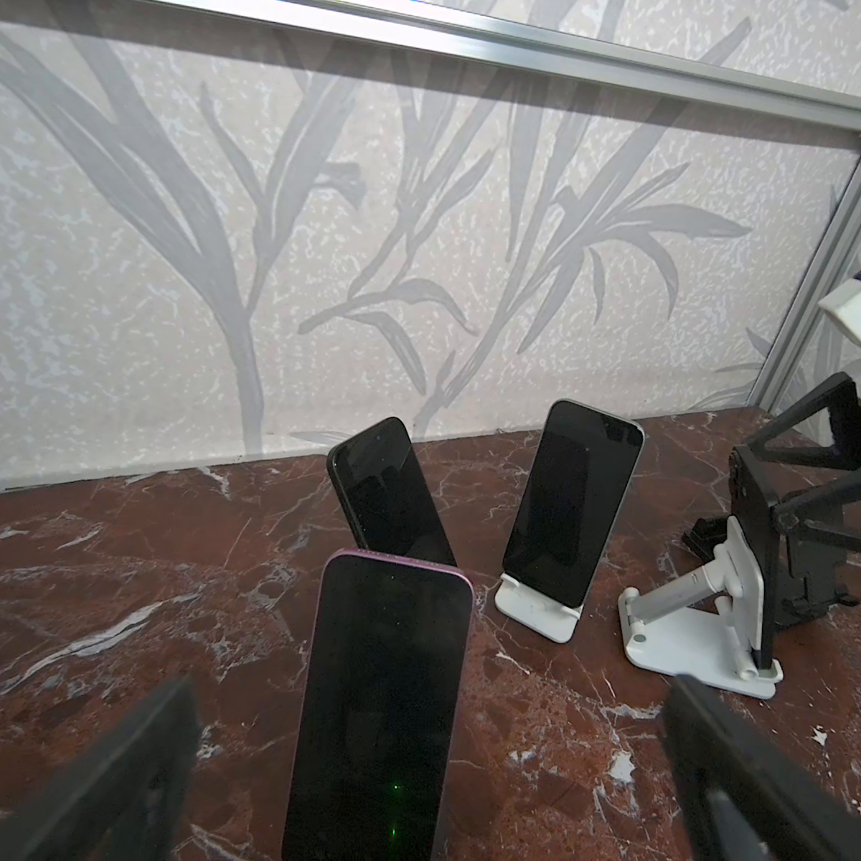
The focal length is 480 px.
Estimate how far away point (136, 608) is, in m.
0.370
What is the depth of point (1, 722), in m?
0.297
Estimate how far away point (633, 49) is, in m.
0.462
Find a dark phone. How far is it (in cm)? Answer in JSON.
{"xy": [589, 443], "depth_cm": 36.1}
